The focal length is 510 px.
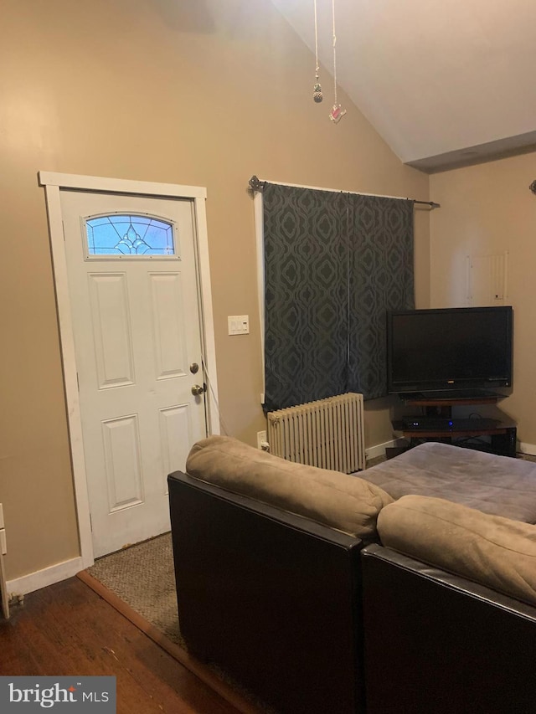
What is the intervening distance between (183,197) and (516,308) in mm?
2897

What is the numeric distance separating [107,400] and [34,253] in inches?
34.3

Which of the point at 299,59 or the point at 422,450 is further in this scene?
the point at 299,59

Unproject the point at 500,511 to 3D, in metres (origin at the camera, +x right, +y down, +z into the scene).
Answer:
(0.99, 0.66, 2.19)

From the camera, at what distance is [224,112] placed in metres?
3.25

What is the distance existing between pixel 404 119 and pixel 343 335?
176 cm

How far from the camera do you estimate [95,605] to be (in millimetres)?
2473

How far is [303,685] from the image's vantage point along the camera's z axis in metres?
1.58

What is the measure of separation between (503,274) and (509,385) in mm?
932

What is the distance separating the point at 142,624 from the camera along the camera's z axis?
7.48 ft

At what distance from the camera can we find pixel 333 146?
391cm

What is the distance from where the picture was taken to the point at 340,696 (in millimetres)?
1467

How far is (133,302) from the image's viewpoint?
295 centimetres

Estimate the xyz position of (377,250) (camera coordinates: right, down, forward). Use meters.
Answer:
(0.90, -0.88, 4.24)

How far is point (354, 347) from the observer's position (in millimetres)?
4117

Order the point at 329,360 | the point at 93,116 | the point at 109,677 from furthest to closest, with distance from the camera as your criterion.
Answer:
the point at 329,360 → the point at 93,116 → the point at 109,677

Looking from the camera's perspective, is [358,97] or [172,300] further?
[358,97]

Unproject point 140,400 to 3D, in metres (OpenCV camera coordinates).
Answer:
(-0.75, 0.26, 3.03)

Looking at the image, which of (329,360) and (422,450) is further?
(329,360)

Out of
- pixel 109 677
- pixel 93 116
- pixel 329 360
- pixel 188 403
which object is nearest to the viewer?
pixel 109 677

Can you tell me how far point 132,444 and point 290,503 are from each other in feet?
5.41

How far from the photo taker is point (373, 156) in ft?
13.8

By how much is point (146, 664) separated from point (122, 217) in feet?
7.24
